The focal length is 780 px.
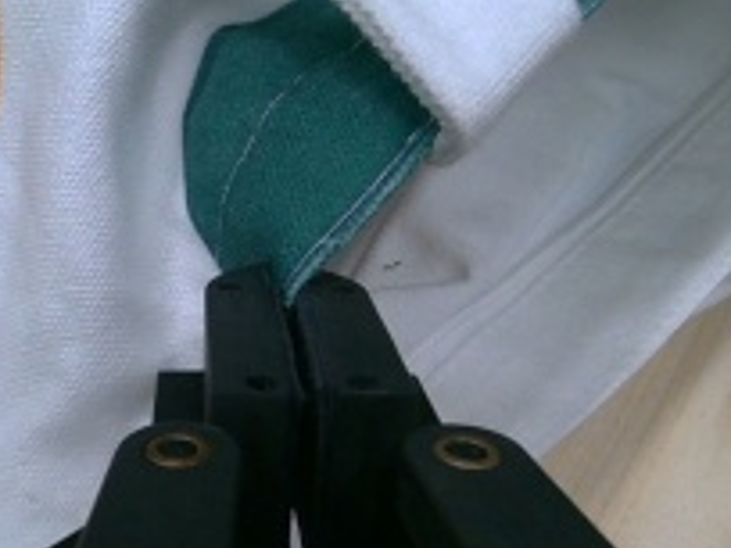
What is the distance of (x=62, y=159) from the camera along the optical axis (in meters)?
0.110

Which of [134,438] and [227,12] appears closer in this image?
[134,438]

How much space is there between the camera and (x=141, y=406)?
0.409 feet

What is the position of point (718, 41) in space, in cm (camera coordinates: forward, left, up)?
(21.8, -8.7, 5.8)

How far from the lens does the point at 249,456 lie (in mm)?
83

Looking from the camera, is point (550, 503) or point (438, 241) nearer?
point (550, 503)

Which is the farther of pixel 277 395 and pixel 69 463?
pixel 69 463

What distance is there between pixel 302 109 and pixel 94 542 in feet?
0.245

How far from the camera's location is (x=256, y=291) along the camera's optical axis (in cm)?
11.0

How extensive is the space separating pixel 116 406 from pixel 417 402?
60 mm

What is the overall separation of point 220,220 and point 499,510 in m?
0.073

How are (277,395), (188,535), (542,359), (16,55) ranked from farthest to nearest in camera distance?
(542,359)
(16,55)
(277,395)
(188,535)

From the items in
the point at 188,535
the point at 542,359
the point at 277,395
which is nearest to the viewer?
the point at 188,535

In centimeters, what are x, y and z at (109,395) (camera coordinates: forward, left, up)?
(12.0, 4.1, -2.0)

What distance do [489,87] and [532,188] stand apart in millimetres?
87

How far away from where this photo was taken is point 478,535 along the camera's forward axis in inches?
2.56

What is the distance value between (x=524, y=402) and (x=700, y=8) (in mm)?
127

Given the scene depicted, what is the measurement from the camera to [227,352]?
0.296ft

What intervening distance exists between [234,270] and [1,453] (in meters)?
0.049

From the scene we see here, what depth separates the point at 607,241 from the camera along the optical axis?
7.13 inches

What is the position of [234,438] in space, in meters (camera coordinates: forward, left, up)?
(0.082, 0.014, -0.018)

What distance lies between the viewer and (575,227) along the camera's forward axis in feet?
0.607

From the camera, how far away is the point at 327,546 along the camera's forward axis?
0.084m
